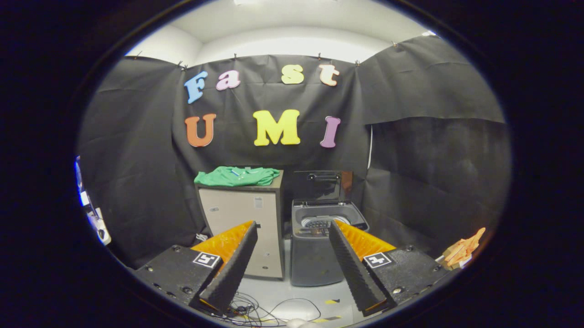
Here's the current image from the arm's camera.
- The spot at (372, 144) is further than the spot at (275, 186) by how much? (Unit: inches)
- roughly 22.6 inches
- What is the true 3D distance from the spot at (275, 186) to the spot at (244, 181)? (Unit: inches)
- roughly 5.2 inches
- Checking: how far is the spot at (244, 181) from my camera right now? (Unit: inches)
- roughly 22.8 inches
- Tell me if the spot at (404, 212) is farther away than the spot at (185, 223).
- no
